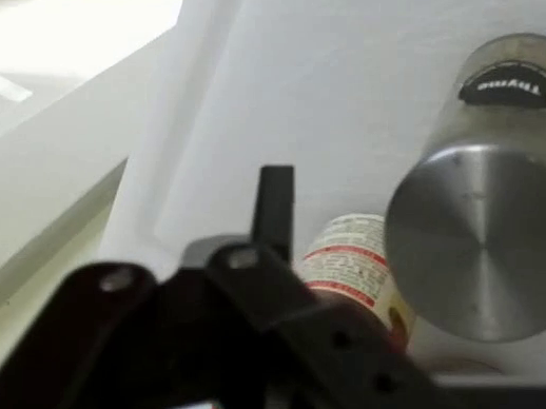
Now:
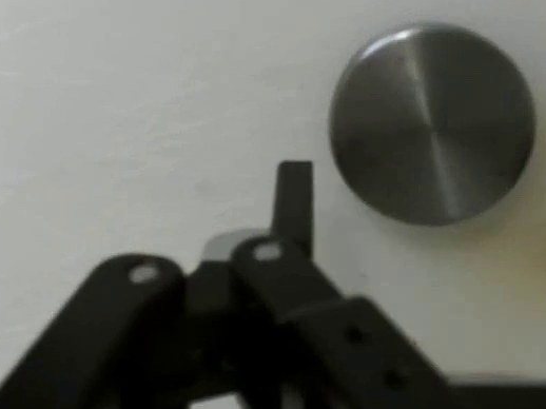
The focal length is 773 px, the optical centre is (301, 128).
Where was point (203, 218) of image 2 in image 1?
out of view
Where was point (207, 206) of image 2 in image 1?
out of view
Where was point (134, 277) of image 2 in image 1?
on the gripper
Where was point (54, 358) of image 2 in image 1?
on the gripper
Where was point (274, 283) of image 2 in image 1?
on the gripper
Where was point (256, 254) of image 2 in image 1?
on the gripper
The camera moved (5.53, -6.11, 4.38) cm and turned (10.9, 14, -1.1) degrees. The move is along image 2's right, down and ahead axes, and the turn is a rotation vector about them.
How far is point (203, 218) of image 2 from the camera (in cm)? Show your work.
In image 1: out of view, so can't triangulate
Estimated depth: about 19.1 cm
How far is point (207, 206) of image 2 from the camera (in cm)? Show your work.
In image 1: out of view, so can't triangulate
Estimated depth: about 19.0 cm
